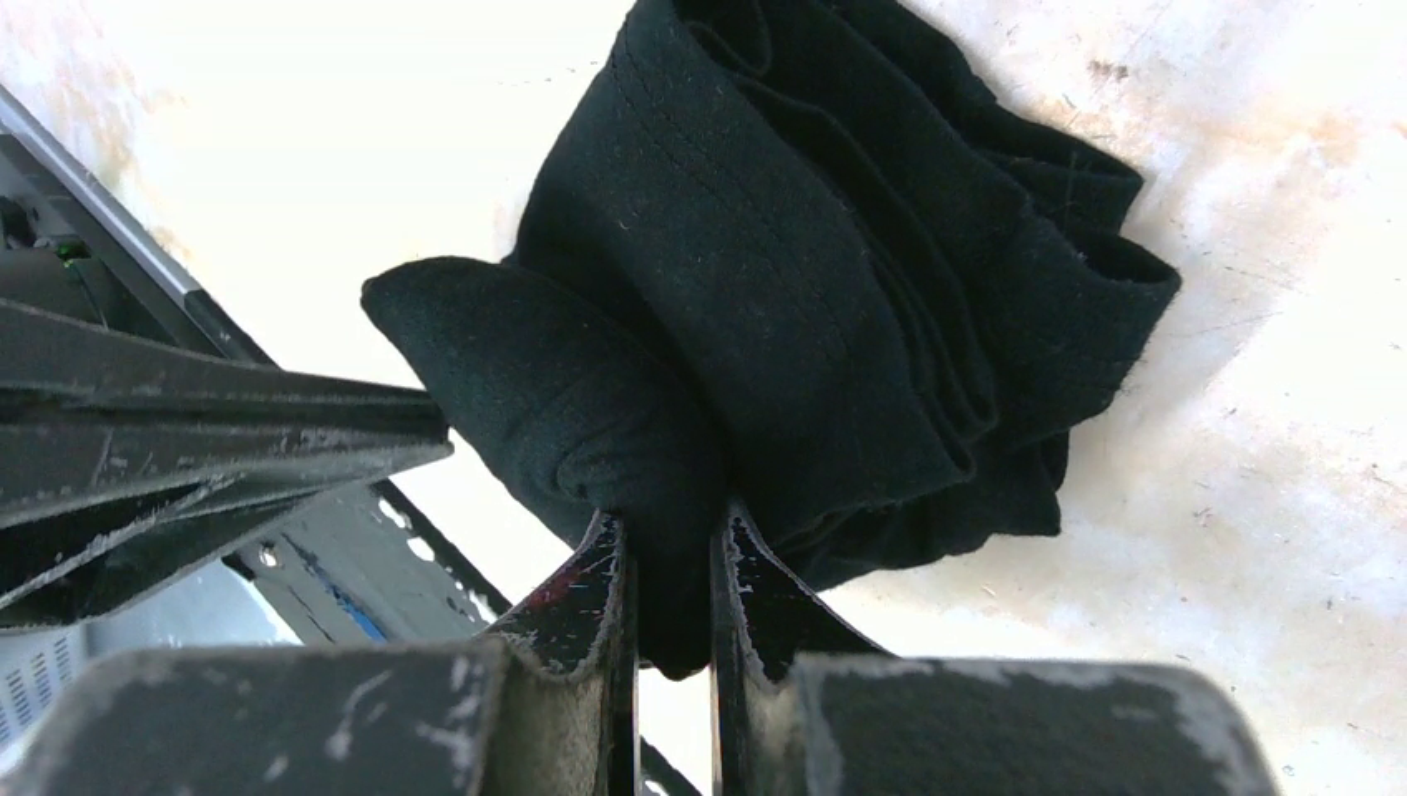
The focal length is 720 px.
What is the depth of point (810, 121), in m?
0.10
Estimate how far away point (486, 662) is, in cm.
3.3
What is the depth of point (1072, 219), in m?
0.10
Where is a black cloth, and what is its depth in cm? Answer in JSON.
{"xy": [818, 305], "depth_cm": 10.4}
